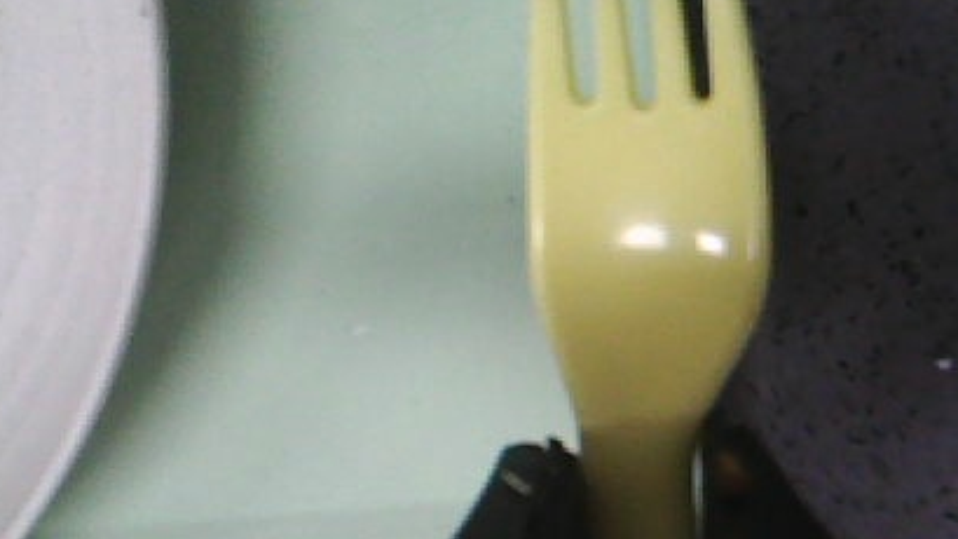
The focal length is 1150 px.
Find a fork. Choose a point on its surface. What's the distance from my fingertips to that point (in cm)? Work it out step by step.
Where the fingertips would meet: pixel (643, 530), depth ≈ 11.7 cm
Fork: pixel (649, 219), depth ≈ 11.7 cm
Ahead = object depth - fingertip depth = 11.7 - 11.7 = 0.0 cm
Right of the fingertips ≈ 0.1 cm
Down from the fingertips ≈ -3.1 cm
Straight-line distance = √(ahead² + right² + down²) = √(0.0² + 0.1² + (-3.1)²) = 3.1 cm
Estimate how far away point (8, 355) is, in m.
0.200
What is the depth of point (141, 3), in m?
0.181
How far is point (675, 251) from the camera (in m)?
0.117
